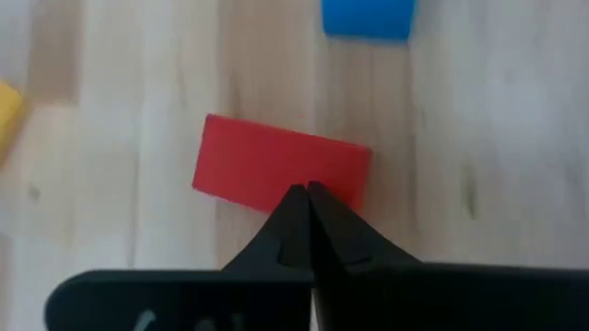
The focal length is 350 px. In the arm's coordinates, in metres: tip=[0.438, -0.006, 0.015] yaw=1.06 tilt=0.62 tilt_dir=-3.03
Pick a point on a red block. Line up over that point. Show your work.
Red block: at (281, 165)
Where the gripper would land: (317, 199)
Gap right in the picture ≈ -0.008 m
Gap up in the picture ≈ 0.012 m
Picture right, in the arm's axes = (cos(yaw), sin(yaw)) = (cos(1.06), sin(1.06)) = (0.489, 0.872)
Picture up, in the arm's axes = (-sin(yaw), cos(yaw)) = (-0.872, 0.489)
Move = gap right × picture right + gap up × picture up = -0.008 × (0.489, 0.872) + 0.012 × (-0.872, 0.489) = (-0.014, -0.001) m
Goal = tip + move = (0.438, -0.006) + (-0.014, -0.001) = (0.424, -0.007) m
Length of the move = √((-0.014)² + (-0.001)²) = 0.014 m
Already lined up (within 0.02 m)? 0.014 < 0.02, so yes
